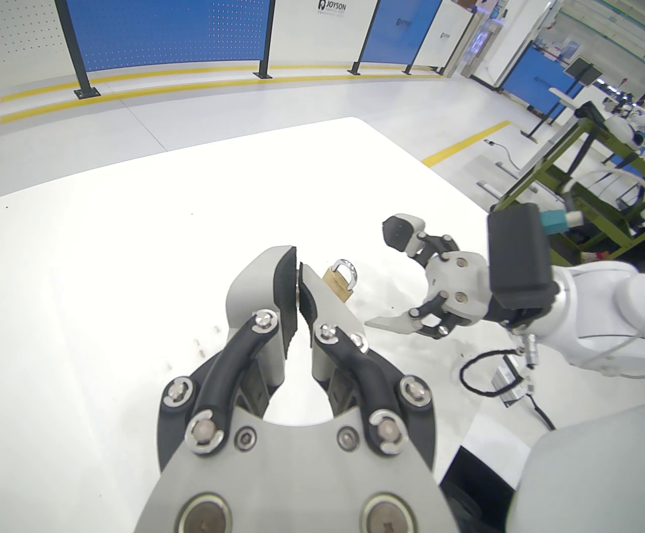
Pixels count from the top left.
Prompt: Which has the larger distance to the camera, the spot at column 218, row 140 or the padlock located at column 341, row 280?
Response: the spot at column 218, row 140

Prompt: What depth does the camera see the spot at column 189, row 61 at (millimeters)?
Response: 1712 mm

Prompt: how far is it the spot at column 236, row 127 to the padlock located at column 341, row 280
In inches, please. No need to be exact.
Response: 66 in

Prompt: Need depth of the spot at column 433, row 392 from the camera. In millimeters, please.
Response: 286 mm

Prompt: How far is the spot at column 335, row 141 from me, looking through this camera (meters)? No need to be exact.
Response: 0.56 m

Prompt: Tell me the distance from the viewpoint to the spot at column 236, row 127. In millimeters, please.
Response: 1587 mm

